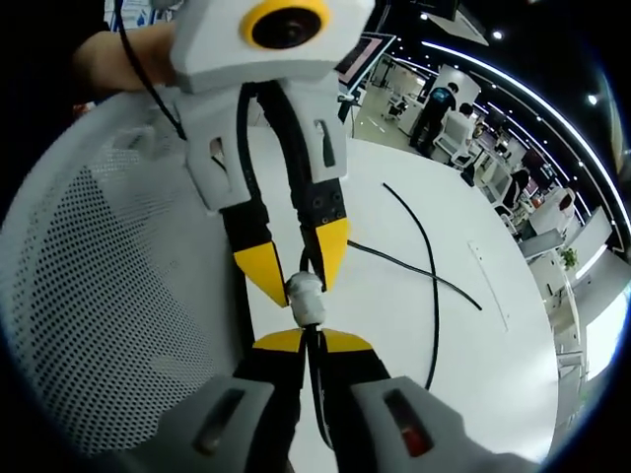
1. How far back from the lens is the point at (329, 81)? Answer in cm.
9.0 cm
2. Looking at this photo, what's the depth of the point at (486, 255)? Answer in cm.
48.1 cm
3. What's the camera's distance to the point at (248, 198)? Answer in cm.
9.3 cm
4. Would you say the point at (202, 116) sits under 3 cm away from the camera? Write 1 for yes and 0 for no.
0
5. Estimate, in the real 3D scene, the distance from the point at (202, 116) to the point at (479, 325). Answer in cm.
52.7 cm
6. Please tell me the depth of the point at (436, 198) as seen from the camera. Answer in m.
0.567 m
